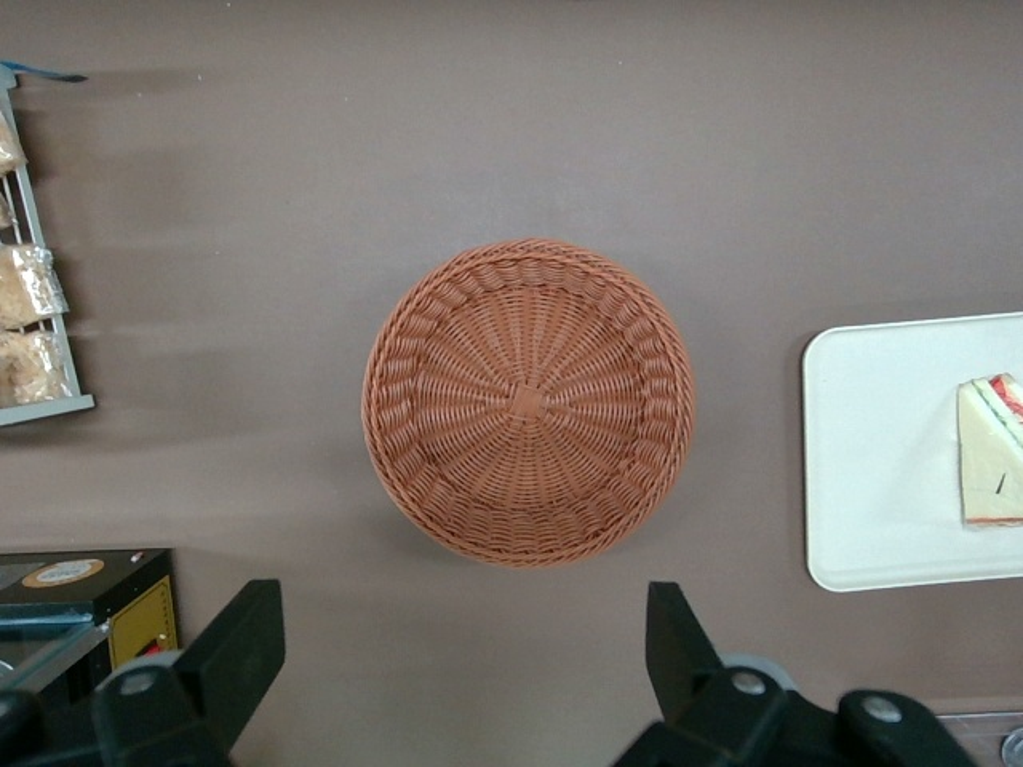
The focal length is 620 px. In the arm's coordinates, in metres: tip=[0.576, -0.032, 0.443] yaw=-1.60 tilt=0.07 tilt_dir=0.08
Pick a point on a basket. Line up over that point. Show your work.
Basket: pixel (528, 401)
Going straight down, the gripper lands at: (504, 404)
Gap right in the picture ~ 0.022 m
Gap up in the picture ~ 0.003 m
Picture right, in the arm's axes = (cos(yaw), sin(yaw)) = (cos(-1.60), sin(-1.60)) = (-0.029, -1.000)
Picture up, in the arm's axes = (-sin(yaw), cos(yaw)) = (1.000, -0.029)
Move = gap right * picture right + gap up * picture up = 0.022 * (-0.029, -1.000) + 0.003 * (1.000, -0.029) = (0.002, -0.022) m
New position = tip + move = (0.576, -0.032) + (0.002, -0.022) = (0.578, -0.054) m
Length of the move = sqrt(0.002**2 + (-0.022)**2) = 0.022 m
Lined up to begin with (within 0.02 m)? 0.022 >= 0.02, so no
